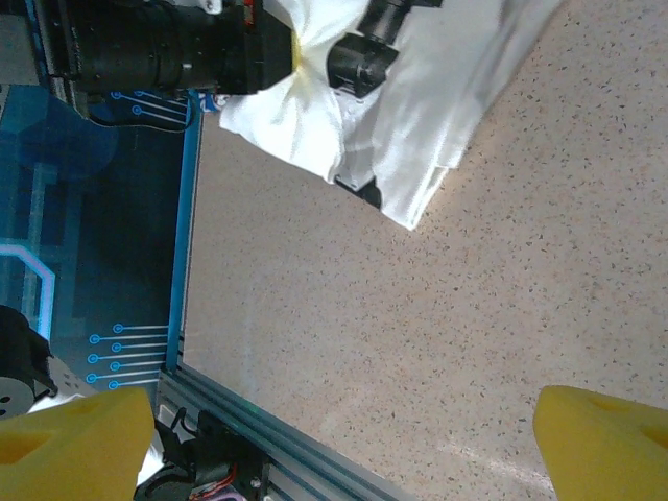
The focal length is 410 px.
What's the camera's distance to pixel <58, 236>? 72.1 cm.
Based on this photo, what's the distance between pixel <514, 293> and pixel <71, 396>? 39.2 cm.
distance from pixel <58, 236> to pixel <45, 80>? 57.8 cm.
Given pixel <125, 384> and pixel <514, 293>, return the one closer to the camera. Pixel <514, 293>.
